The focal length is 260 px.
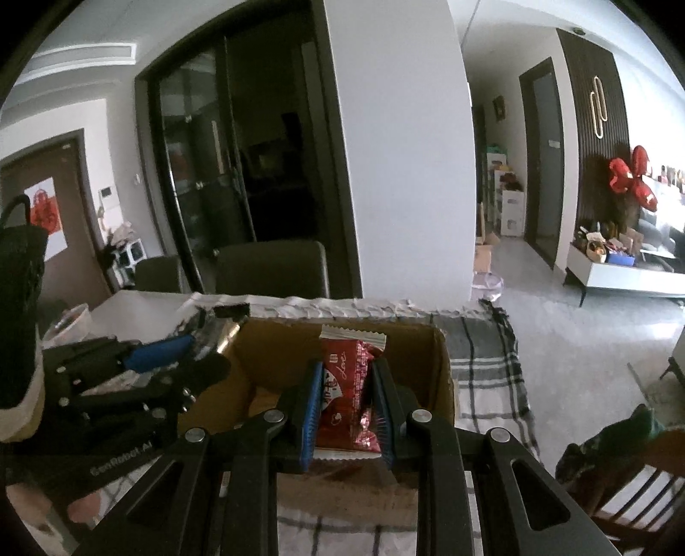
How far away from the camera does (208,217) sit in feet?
5.30

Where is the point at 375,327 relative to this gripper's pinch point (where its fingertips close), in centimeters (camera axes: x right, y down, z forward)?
(2.5, -0.7, 10.4)

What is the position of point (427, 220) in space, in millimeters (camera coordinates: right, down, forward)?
(379, -348, 1178)

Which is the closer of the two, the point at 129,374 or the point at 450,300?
the point at 129,374

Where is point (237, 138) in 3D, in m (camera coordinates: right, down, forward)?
(-0.656, -0.939, 1.292)

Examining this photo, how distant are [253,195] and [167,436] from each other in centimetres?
164.0

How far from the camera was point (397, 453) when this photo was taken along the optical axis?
0.07 meters

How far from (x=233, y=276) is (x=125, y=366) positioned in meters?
0.62

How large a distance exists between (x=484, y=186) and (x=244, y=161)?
3.21 meters

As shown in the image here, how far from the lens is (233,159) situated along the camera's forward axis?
1336 mm

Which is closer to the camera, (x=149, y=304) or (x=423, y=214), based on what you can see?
(x=149, y=304)

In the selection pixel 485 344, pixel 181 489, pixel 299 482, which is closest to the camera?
pixel 181 489

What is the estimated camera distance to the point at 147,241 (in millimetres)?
1693

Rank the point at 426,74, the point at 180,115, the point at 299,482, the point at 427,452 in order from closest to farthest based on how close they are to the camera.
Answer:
the point at 427,452, the point at 299,482, the point at 426,74, the point at 180,115

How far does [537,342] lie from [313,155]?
1715mm

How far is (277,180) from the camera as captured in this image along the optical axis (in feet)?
4.71

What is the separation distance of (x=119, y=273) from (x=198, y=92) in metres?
1.63

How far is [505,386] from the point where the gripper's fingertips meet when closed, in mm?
298

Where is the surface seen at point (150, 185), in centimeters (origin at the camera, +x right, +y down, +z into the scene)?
(-147.2, -81.7, 145.4)

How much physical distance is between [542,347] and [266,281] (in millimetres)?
1516

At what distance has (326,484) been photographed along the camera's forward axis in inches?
4.52

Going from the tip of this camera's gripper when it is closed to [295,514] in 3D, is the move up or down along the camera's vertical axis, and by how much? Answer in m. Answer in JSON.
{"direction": "down", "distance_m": 0.193}

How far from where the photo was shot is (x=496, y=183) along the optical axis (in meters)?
2.84

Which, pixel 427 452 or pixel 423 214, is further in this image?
pixel 423 214

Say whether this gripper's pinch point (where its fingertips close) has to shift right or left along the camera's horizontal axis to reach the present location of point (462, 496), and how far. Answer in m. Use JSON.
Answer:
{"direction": "right", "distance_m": 0.025}

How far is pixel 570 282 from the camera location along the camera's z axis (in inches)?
64.24

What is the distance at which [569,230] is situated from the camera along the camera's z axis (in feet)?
5.25
